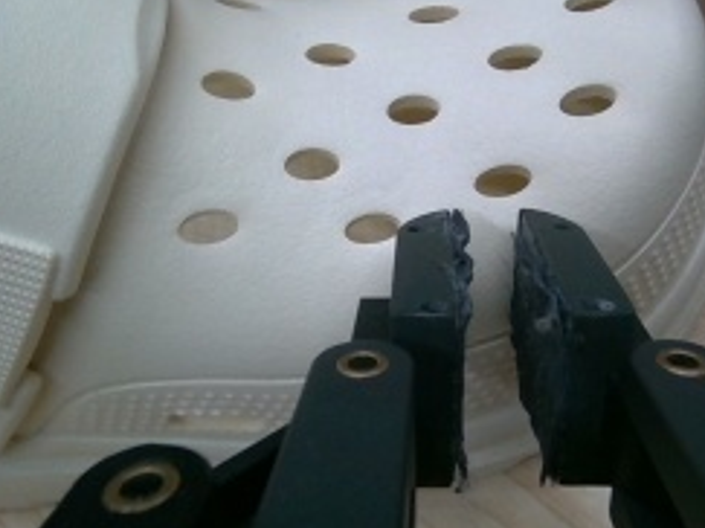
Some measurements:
<question>Out of the spot at (x=555, y=268) and the spot at (x=82, y=65), which one is the farther away?</question>
<answer>the spot at (x=82, y=65)</answer>
<question>What distance separates the clog near (x=401, y=102) from the spot at (x=311, y=155)?</question>
<answer>approx. 1 inch</answer>
<question>Judge whether the clog near (x=401, y=102) lies more than 10 inches away from the camera.</question>
<answer>no</answer>
